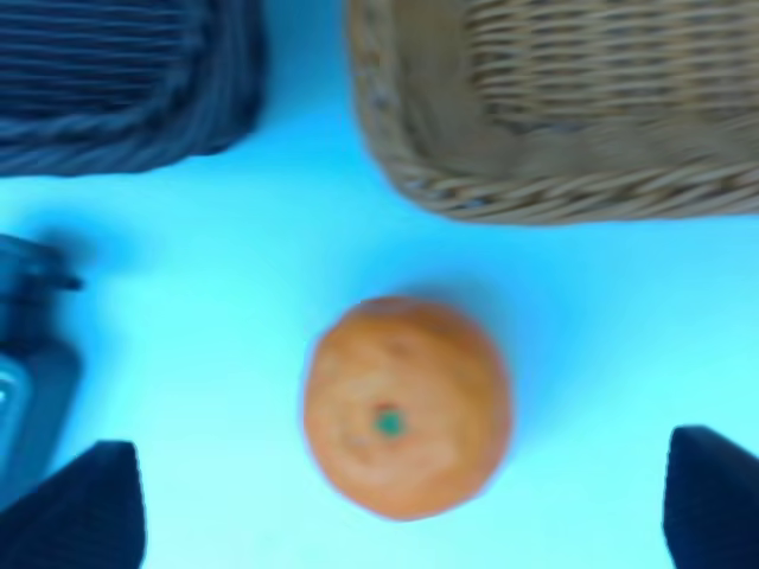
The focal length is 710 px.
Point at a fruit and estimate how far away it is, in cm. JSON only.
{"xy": [407, 406], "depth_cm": 22.8}
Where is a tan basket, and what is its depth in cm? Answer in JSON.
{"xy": [512, 112], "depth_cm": 26.4}
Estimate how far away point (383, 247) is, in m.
0.28
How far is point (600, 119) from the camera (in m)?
0.26
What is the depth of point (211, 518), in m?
0.28
